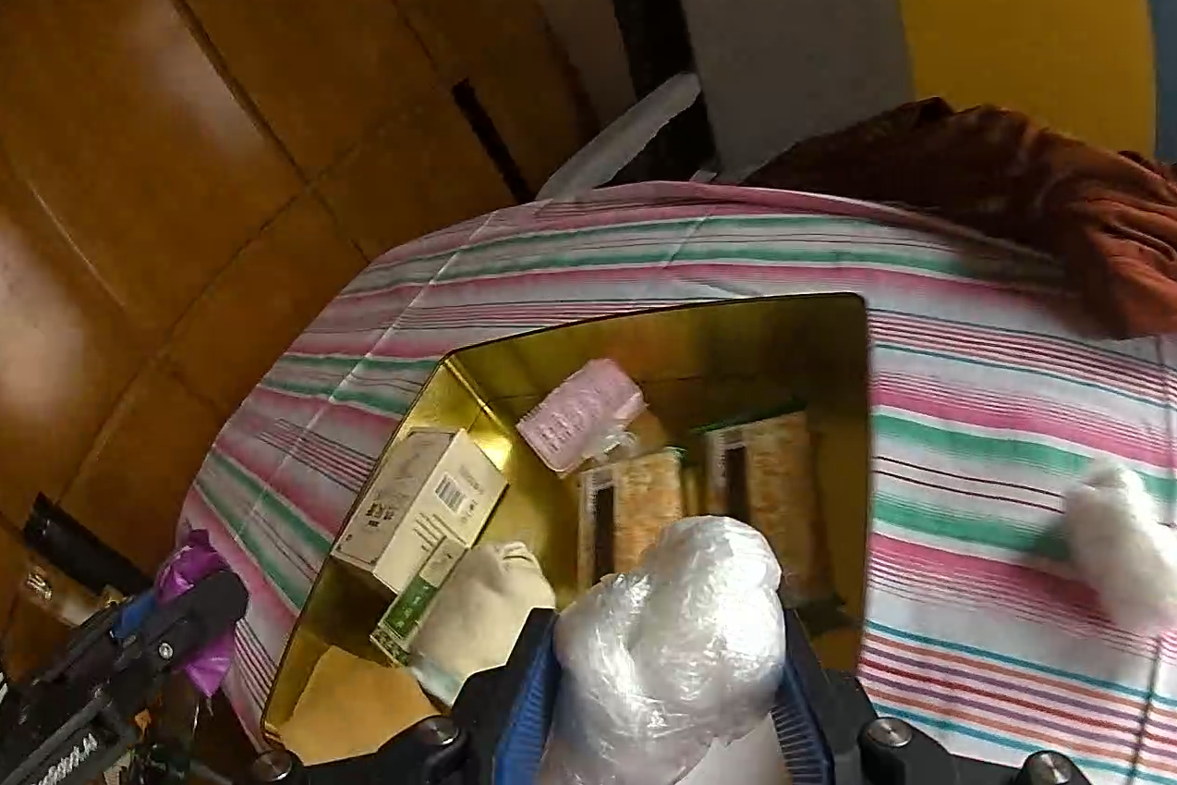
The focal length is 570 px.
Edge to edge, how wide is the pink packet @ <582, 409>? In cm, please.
6.6cm
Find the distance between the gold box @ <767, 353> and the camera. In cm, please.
29.0cm
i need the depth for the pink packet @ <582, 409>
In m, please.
0.306m
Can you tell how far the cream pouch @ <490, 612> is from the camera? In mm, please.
226mm
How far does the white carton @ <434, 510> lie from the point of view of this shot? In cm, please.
29.0cm
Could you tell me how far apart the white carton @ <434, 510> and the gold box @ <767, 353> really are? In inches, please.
7.7in
